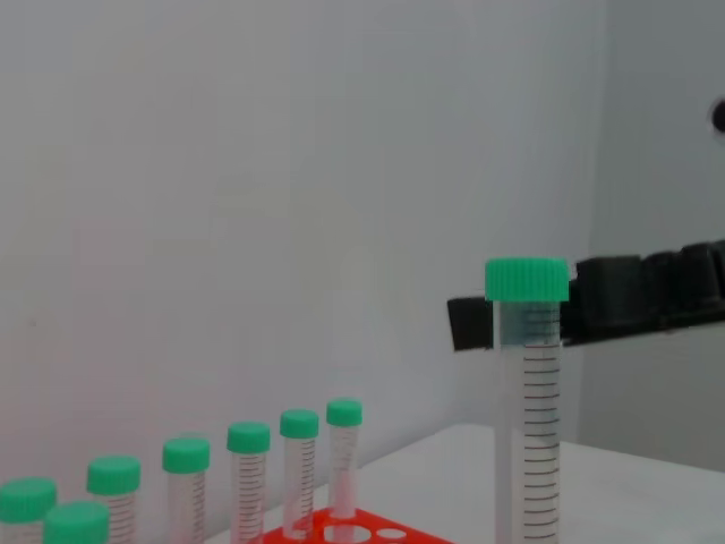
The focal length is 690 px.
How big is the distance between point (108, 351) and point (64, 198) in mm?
90

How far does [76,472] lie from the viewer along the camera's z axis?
387 millimetres

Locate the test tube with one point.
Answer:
(529, 430)

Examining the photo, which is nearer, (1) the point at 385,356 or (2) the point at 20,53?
(2) the point at 20,53

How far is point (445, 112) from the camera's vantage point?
2.261 feet

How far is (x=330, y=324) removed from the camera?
22.07 inches

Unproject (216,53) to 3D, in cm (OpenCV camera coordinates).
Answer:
(-9.0, -14.5, 45.4)

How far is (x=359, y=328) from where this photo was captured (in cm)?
59.2

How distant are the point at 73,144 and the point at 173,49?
94 millimetres

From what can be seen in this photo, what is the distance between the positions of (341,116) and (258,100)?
9.3cm

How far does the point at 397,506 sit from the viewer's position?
52.5 centimetres

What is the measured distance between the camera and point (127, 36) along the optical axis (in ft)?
1.316

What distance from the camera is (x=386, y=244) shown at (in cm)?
61.9

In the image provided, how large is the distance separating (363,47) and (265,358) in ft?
0.893

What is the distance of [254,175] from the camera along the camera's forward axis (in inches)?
19.08

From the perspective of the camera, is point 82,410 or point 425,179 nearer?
point 82,410

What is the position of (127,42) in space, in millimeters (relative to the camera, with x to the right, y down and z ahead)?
(-131, -134, 401)
